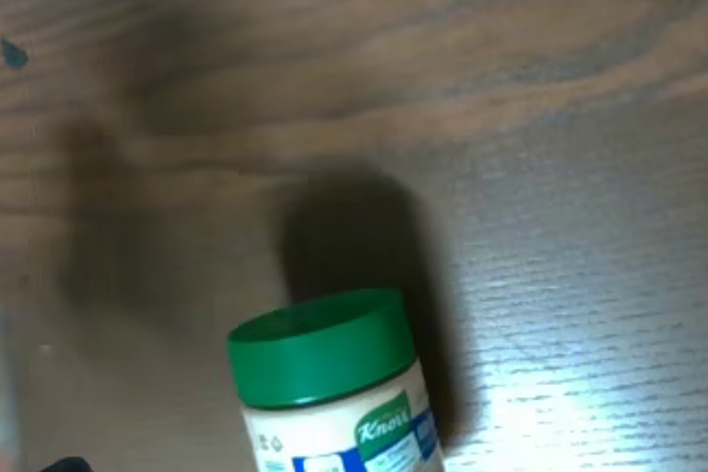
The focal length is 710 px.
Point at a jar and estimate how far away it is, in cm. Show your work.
Pixel: (324, 359)
Endpoints: (255, 451), (426, 406)
Apparent span = √((426 − 255)² + (451 − 406)²) = 177 px
Real span ≈ 6.0 cm
Depth = focal length × real span ÷ apparent span = 710 × 6.0 ÷ 177 = 24.1 cm
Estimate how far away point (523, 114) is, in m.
0.257
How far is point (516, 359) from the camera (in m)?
0.277
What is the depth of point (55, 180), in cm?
32.1
